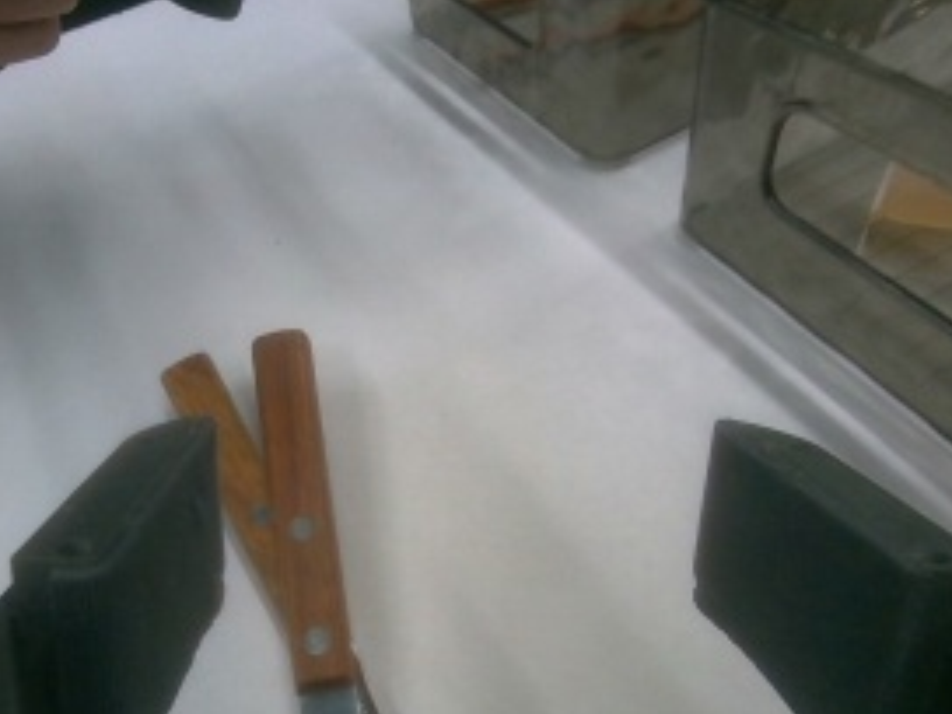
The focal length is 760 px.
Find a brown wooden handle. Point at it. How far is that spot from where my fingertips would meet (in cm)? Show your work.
Where the fingertips would meet: pixel (451, 458), depth ≈ 11.2 cm
Brown wooden handle: pixel (295, 467), depth ≈ 19.0 cm
Ahead = object depth − fingertip depth = 19.0 − 11.2 = 7.8 cm
Right of the fingertips ≈ -3.2 cm
Down from the fingertips ≈ 0.7 cm
Total distance = √(ahead² + right² + down²) = √(7.8² + (-3.2)² + 0.7²) = 8.5 cm
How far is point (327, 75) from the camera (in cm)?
34.5
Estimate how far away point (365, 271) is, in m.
0.263
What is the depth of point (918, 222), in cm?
22.1
